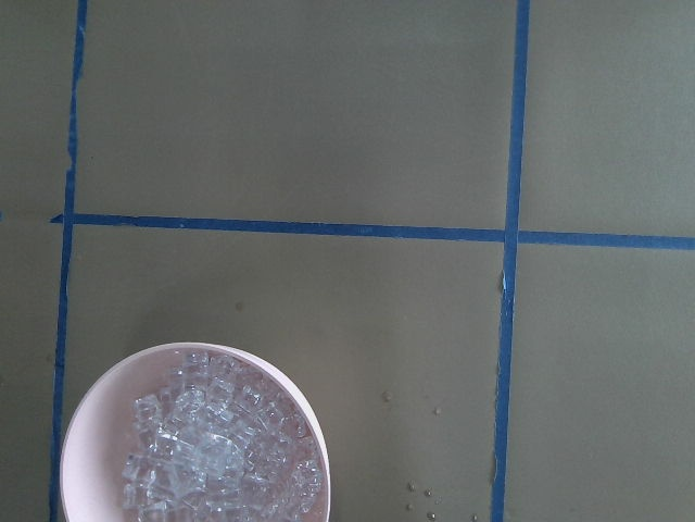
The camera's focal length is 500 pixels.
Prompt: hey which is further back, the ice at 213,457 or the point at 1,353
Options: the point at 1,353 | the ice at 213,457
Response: the point at 1,353

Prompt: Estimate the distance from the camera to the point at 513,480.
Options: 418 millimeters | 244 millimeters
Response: 418 millimeters

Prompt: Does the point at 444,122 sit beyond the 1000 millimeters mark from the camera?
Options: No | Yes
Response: No

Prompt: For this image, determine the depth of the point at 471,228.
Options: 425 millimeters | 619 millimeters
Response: 425 millimeters

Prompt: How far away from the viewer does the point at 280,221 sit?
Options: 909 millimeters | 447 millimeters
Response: 447 millimeters

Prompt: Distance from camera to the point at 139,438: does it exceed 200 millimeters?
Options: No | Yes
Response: Yes

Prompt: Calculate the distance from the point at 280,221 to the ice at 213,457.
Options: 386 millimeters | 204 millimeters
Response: 204 millimeters

